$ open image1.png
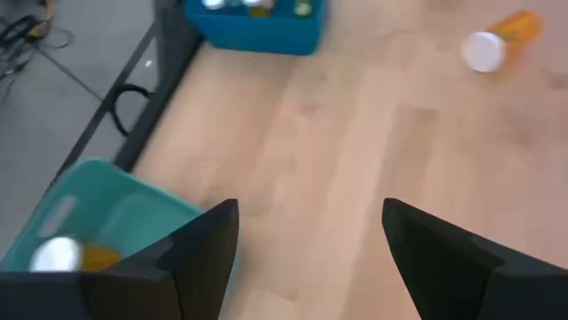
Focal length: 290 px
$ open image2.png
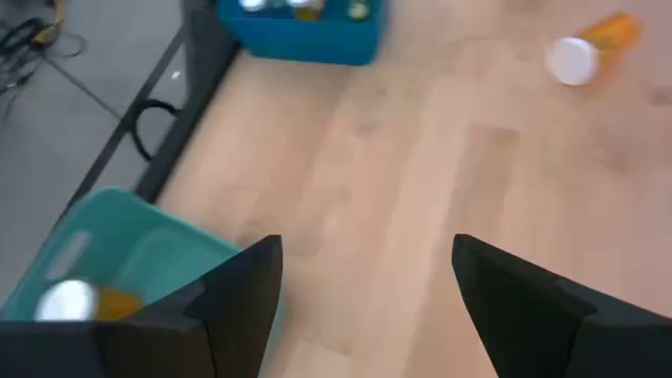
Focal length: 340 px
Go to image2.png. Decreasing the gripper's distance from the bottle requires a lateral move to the right.
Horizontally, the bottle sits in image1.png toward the right.
